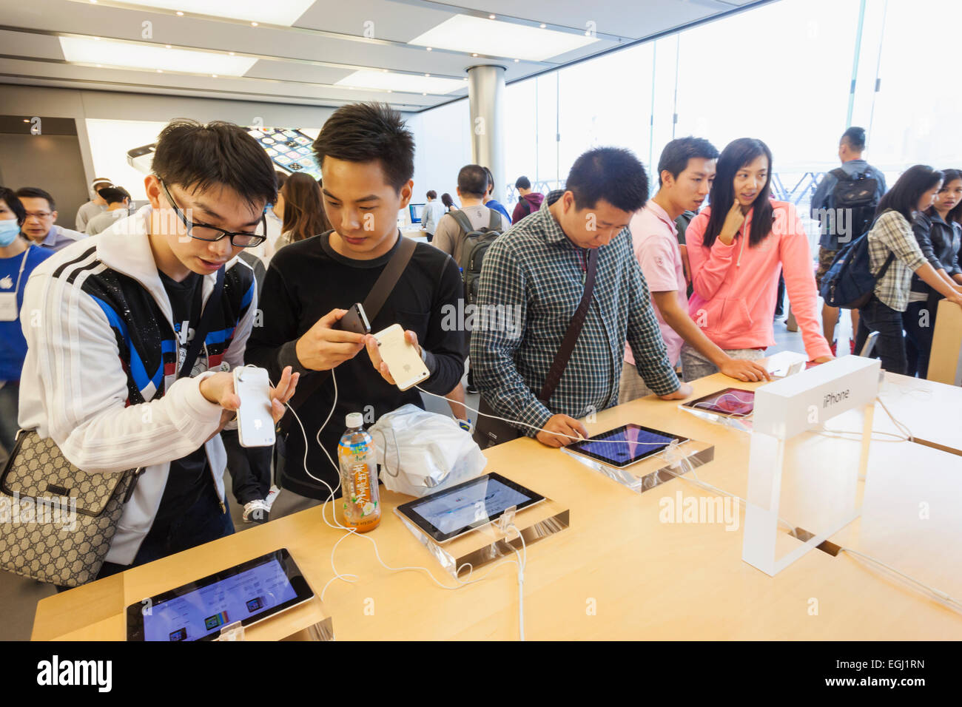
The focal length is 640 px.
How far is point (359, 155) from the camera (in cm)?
123.7
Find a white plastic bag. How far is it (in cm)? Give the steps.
Location: (423, 451)
Edge pixels: (371, 437), (483, 467)
Span in pixels = sqrt((483 - 371)**2 + (467 - 437)**2) = 116 px
Actual span ~ 21.4 cm
Depth = focal length * actual span / span in pixels = 640 * 21.4 / 116 = 118.1 cm
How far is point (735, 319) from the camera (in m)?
1.956
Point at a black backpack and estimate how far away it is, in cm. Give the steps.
Location: (474, 249)
Edge pixels: (468, 304), (490, 208)
Span in pixels = sqrt((490 - 468)**2 + (304 - 208)**2) = 98 px
Actual span ~ 47.7 cm
Depth = focal length * actual span / span in pixels = 640 * 47.7 / 98 = 311.5 cm
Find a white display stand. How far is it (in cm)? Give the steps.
Location: (809, 461)
Edge pixels: (765, 572), (846, 356)
Span in pixels = sqrt((846 - 765)**2 + (572 - 356)**2) = 231 px
Actual span ~ 36.5 cm
Depth = focal length * actual span / span in pixels = 640 * 36.5 / 231 = 101.1 cm
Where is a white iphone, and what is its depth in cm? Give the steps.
Location: (254, 407)
Edge pixels: (249, 365), (258, 445)
Span in pixels = sqrt((258 - 249)**2 + (445 - 365)**2) = 81 px
Actual span ~ 11.9 cm
Depth = focal length * actual span / span in pixels = 640 * 11.9 / 81 = 94.0 cm
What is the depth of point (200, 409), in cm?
94.6
